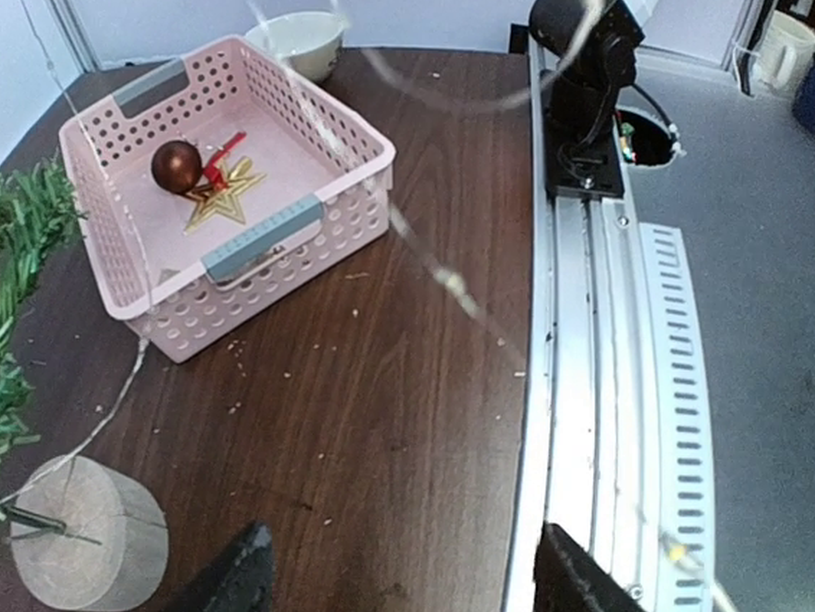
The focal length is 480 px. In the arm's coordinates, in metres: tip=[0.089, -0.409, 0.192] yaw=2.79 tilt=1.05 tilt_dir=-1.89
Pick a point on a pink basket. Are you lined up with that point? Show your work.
Pink basket: pixel (318, 208)
Going straight down, the gripper lands at: (425, 582)
Gap right in the picture ≈ -0.059 m
Gap up in the picture ≈ 0.201 m
Picture right, in the arm's axes = (cos(yaw), sin(yaw)) = (cos(2.79), sin(2.79)) = (-0.939, 0.344)
Picture up, in the arm's axes = (-sin(yaw), cos(yaw)) = (-0.344, -0.939)
Move = gap right × picture right + gap up × picture up = -0.059 × (-0.939, 0.344) + 0.201 × (-0.344, -0.939) = (-0.014, -0.209) m
Target = tip + move = (0.089, -0.409) + (-0.014, -0.209) = (0.075, -0.618) m
Distance to move = √((-0.014)² + (-0.209)²) = 0.209 m
Lined up (within 0.02 m)? 0.209 ≥ 0.02, so no
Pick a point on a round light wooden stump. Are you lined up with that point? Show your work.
Round light wooden stump: pixel (104, 568)
Going straight down, the gripper lands at: (425, 582)
Gap right in the picture ≈ -0.170 m
Gap up in the picture ≈ -0.013 m (measured in the arm's xy plane; from this camera angle, the point appears above the landing spot)
Picture right, in the arm's axes = (cos(yaw), sin(yaw)) = (cos(2.79), sin(2.79)) = (-0.939, 0.344)
Picture up, in the arm's axes = (-sin(yaw), cos(yaw)) = (-0.344, -0.939)
Move = gap right × picture right + gap up × picture up = -0.170 × (-0.939, 0.344) + (-0.013) × (-0.344, -0.939) = (0.164, -0.046) m
Target = tip + move = (0.089, -0.409) + (0.164, -0.046) = (0.253, -0.455) m
Distance to move = √(0.164² + (-0.046)²) = 0.170 m
Lined up (within 0.02 m)? 0.170 ≥ 0.02, so no
